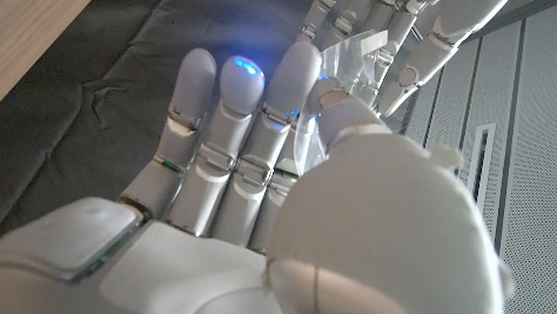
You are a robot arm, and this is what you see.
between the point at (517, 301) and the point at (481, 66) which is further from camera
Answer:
The point at (481, 66).
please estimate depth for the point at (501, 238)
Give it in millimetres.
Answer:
~1204 millimeters.
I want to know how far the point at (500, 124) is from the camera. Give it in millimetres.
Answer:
~1531 millimeters.
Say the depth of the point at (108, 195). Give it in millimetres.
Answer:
~412 millimeters.
